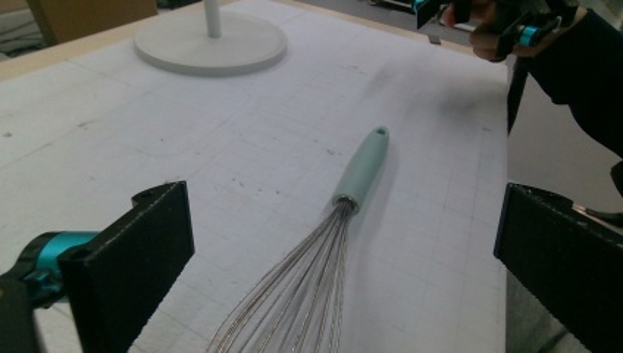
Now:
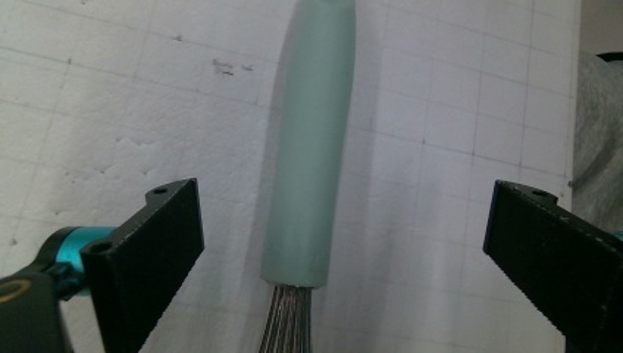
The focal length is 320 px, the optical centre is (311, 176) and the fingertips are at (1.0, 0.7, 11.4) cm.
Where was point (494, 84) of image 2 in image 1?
[456, 188]
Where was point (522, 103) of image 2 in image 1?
[472, 198]
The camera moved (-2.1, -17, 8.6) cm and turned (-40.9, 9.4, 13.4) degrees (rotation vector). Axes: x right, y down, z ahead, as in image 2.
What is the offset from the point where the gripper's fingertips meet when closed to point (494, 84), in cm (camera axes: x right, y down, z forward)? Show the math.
In image 1: (456, 188)
Lens distortion: small
With the camera's turn undone = (456, 188) rotated by (40.9, -9.4, -13.4) degrees = (396, -112)
Shift in y = -112 - 84 = -196 px
Pixels from centre = -112 - 176 = -288 px
Depth = (focal length * move down - pixels from centre * move ahead) / shift = (320 * (-17) - (-288) * 8.6) / (-196) = (-5440 - (-2476.8)) / (-196) = -2963.2 / (-196) = 15.1 cm
Right of the camera = (x - centre x) * depth / focal length = (494 - 311) * 15.1 / 320 = 8.6 cm
Down from the camera = (y - centre y) * depth / focal length = (84 - 176) * 15.1 / 320 = -4.3 cm
From the fingertips = (right, down, depth) - fingertips = (8.6, -4.3, 15.1) - (1.0, 0.7, 11.4) = (7.6, -5.0, 3.7) cm
If I closed now, would that point be between the fingertips? no
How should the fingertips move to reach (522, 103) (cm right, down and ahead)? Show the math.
In image 1: (472, 198)
Lens distortion: small
With the camera's turn undone = (472, 198) rotated by (40.9, -9.4, -13.4) degrees = (414, -100)
Shift in y = -100 - 103 = -203 px
Pixels from centre = -100 - 176 = -276 px
Depth = (focal length * move down - pixels from centre * move ahead) / shift = (320 * (-17) - (-276) * 8.6) / (-203) = (-5440 - (-2373.6)) / (-203) = -3066.4 / (-203) = 15.1 cm
Right of the camera = (x - centre x) * depth / focal length = (522 - 311) * 15.1 / 320 = 10.0 cm
Down from the camera = (y - centre y) * depth / focal length = (103 - 176) * 15.1 / 320 = -3.4 cm
From the fingertips = (right, down, depth) - fingertips = (10.0, -3.4, 15.1) - (1.0, 0.7, 11.4) = (9.0, -4.1, 3.7) cm
If I closed now, would that point be between the fingertips? no
